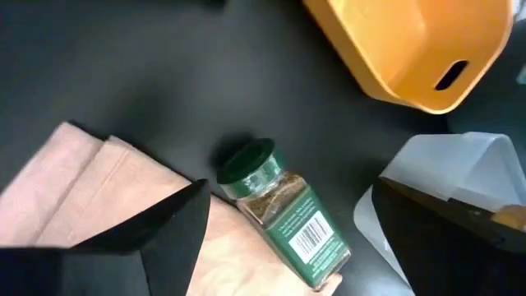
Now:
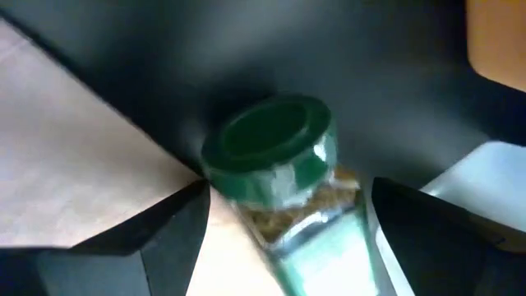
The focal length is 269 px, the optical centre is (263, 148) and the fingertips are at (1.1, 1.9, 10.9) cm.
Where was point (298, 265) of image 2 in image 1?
[282, 229]
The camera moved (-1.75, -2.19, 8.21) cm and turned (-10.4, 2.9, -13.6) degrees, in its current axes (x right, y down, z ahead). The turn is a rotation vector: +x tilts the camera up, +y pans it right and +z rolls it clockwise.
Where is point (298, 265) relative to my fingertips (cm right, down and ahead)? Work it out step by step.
Same point in image 1: (282, 229)
Lens distortion: small
With the camera's turn undone = (282, 229) rotated by (10.4, -2.9, 13.6) degrees = (255, 179)
Parallax in y = 179 - 265 = -86 px
Pixels from centre = 179 - 148 = 31 px
Depth = (focal length * move down - pixels from centre * move ahead) / parallax = (269 * (-2.19) - 31 * 8.21) / (-86) = (-589.11 - 254.51) / (-86) = -843.62 / (-86) = 9.8 cm
Right of the camera = (x - centre x) * depth / focal length = (298 - 263) * 9.8 / 269 = 1.3 cm
Down from the camera = (y - centre y) * depth / focal length = (265 - 148) * 9.8 / 269 = 4.3 cm
Offset = (right, down, depth) - fingertips = (1.3, 4.3, 9.8) - (1.1, 1.9, 10.9) = (0.2, 2.4, -1.1) cm
Between the fingers? no
